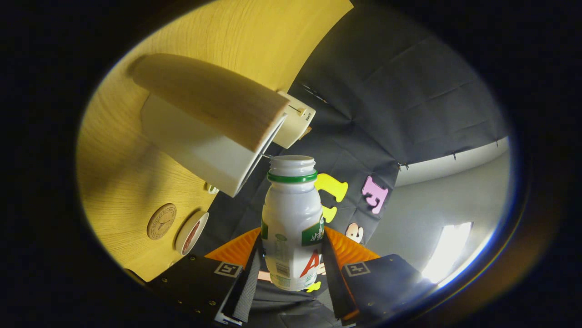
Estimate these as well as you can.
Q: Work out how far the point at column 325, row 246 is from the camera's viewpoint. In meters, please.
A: 0.11 meters.
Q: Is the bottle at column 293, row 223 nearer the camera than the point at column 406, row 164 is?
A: Yes.
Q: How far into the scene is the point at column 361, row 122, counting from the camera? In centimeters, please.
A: 107 centimeters.
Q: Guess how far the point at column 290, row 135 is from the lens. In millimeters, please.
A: 542 millimeters.
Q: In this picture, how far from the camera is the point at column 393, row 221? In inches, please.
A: 80 inches.
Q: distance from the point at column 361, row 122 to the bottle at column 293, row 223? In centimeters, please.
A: 121 centimeters.
